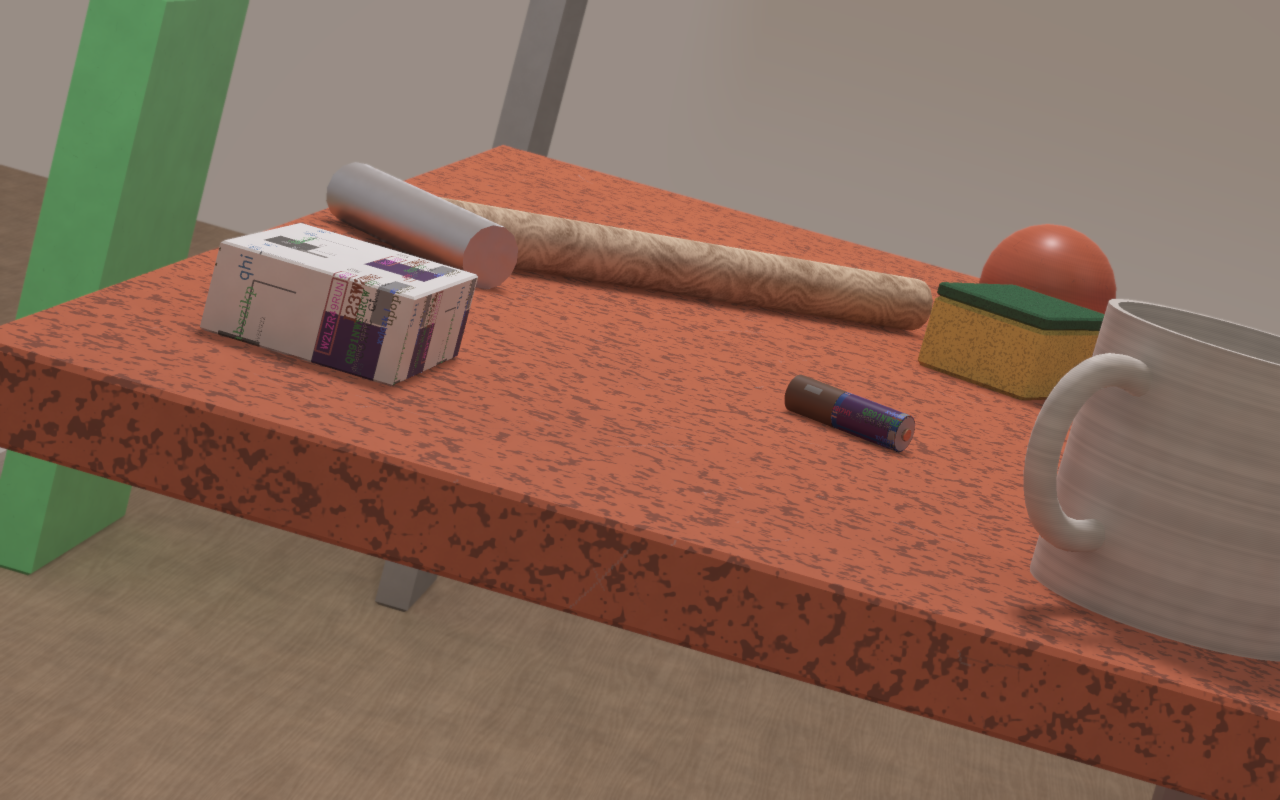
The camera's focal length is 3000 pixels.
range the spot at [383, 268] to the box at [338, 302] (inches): 1.6
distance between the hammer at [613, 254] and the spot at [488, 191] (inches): 9.9
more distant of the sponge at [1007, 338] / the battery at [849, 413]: sponge
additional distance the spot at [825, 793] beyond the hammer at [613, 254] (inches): 72.1
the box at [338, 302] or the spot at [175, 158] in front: box at [338, 302]
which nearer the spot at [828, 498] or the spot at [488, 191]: spot at [828, 498]
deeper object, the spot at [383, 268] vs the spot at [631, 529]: spot at [383, 268]
